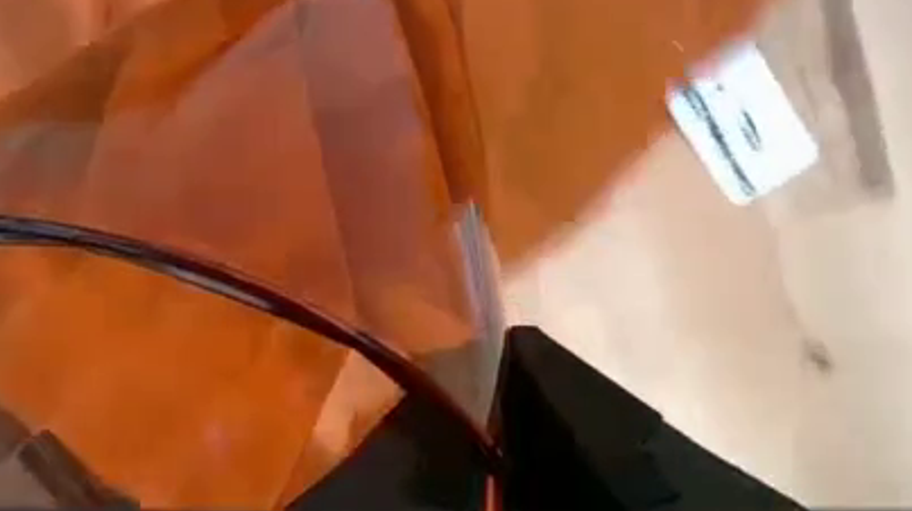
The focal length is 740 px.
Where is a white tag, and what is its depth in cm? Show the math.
Location: (734, 114)
Edge pixels: (708, 71), (780, 186)
Size in pixels = sqrt((780 - 708)**2 + (186 - 71)**2) = 136 px
True size ~ 5.0 cm
Depth = focal length * true size / size in pixels = 740 * 5.0 / 136 = 27.2 cm
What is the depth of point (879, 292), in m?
0.272
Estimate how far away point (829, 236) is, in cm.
26.9
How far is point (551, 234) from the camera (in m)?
0.286
